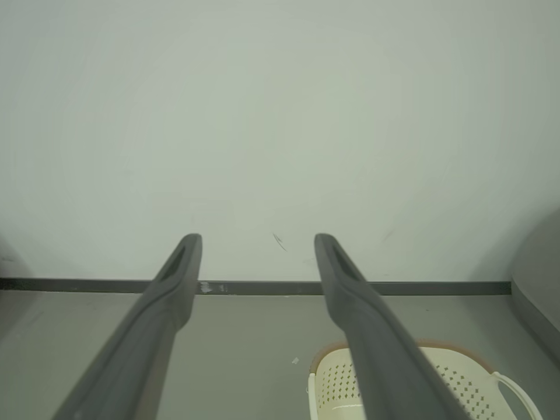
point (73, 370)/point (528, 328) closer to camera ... point (73, 370)
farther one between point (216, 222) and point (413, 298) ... point (413, 298)
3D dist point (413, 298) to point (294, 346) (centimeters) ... 33.5
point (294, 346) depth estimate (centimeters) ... 60.1
